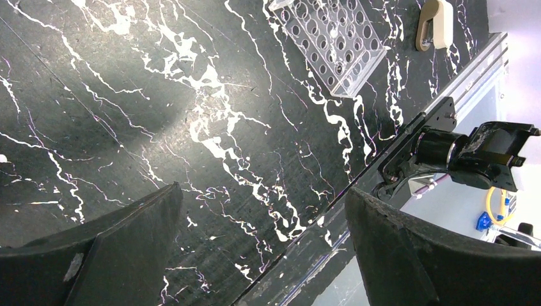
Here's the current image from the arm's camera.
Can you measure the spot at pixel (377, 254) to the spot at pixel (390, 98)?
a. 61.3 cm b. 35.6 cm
b
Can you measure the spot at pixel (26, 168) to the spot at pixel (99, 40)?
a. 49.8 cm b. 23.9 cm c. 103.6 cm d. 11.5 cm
d
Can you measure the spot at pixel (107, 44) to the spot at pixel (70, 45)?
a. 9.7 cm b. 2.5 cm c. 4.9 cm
b
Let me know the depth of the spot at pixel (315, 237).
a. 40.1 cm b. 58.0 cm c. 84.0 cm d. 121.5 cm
a
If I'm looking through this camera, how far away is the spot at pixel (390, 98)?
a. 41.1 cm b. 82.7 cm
a
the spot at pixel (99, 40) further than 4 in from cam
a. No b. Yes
b
